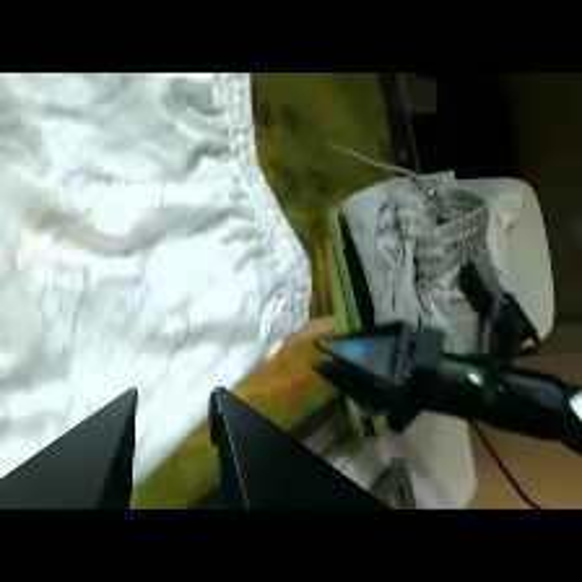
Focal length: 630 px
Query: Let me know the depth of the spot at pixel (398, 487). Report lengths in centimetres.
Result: 78.5 cm
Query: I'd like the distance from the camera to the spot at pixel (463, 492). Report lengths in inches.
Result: 39.6 in
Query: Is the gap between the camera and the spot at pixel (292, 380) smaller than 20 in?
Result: no
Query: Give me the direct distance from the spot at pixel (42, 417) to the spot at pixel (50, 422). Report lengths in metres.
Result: 0.005 m
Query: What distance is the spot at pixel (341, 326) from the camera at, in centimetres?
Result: 70.1 cm
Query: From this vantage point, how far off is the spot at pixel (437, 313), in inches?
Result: 32.3 in
